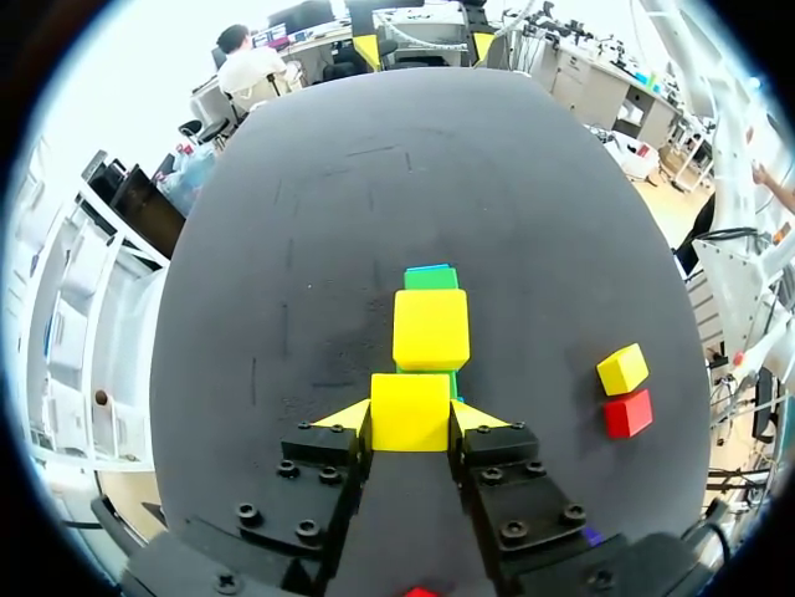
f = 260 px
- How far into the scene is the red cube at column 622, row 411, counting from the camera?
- Around 13.7 cm.
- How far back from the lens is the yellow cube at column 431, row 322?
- Close to 10.9 cm.
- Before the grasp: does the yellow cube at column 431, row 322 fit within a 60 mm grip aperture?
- yes
